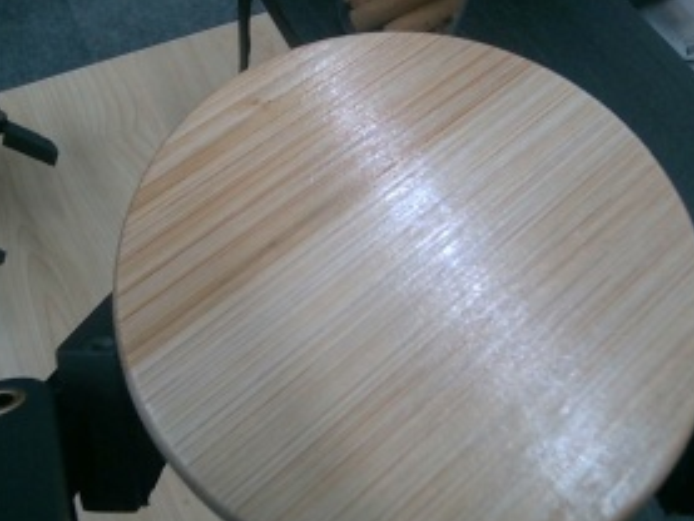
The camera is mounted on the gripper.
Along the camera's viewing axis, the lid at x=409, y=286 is 6.9 cm out.
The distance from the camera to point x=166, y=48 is 55.2 cm.
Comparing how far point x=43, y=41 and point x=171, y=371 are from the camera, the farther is point x=43, y=41.
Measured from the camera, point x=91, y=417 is 7.7 cm away.
